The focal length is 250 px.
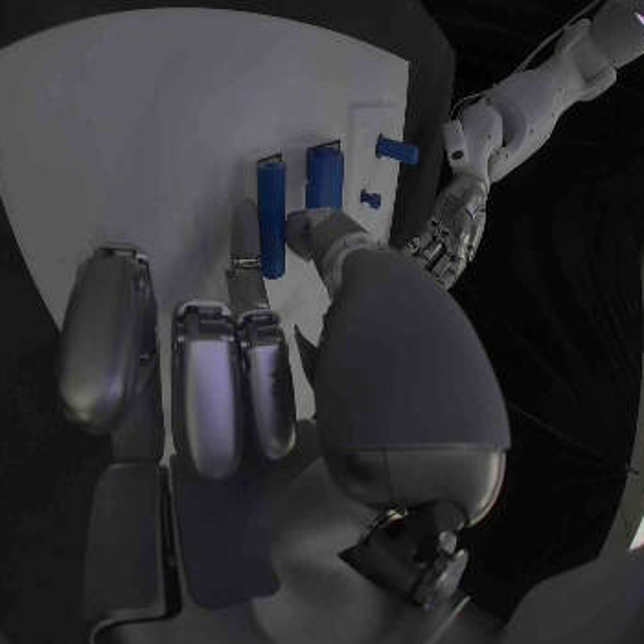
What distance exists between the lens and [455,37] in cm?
78.1

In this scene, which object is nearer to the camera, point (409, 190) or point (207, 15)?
point (207, 15)

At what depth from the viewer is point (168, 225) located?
0.101 meters

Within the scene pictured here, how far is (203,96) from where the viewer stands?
0.287 feet

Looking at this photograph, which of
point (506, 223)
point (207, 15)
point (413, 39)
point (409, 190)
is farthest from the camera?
point (506, 223)

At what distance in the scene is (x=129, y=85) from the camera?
0.059m

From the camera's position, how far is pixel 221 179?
0.116 meters

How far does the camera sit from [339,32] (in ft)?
0.447

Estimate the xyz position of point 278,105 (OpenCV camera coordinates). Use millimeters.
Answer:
(-24, -104, 124)

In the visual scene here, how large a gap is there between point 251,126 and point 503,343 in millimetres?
1096

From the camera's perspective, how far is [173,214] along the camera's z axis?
0.333ft

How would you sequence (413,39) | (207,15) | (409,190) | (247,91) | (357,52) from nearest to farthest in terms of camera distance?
(207,15) < (247,91) < (357,52) < (413,39) < (409,190)

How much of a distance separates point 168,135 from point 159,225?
0.113 feet

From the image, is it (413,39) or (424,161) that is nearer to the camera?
(413,39)

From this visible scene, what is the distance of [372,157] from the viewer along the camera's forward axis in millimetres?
233

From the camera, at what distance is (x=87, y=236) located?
0.069 metres

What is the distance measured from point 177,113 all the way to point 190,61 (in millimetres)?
21

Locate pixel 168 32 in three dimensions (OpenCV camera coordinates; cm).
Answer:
(-6.2, -9.5, 6.0)

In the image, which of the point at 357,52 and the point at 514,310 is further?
the point at 514,310

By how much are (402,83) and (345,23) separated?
14.4 centimetres

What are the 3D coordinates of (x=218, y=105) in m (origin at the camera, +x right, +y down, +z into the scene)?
(-0.050, -0.085, 0.096)

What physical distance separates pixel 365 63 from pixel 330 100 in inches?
2.56

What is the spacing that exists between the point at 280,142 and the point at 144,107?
86 millimetres
